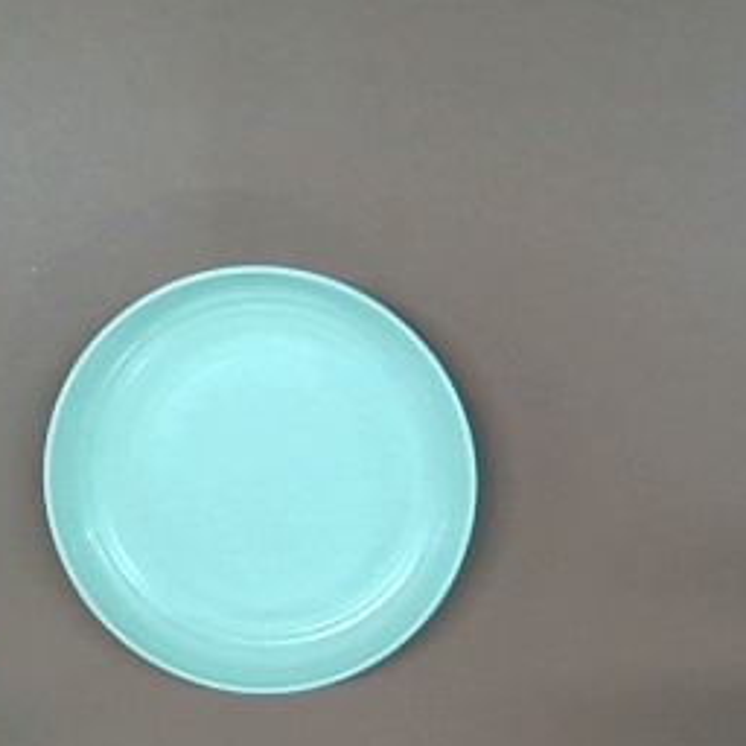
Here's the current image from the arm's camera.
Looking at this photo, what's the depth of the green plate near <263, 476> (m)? It's about 0.534 m away.
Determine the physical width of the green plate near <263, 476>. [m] I'd put it at 0.199 m.
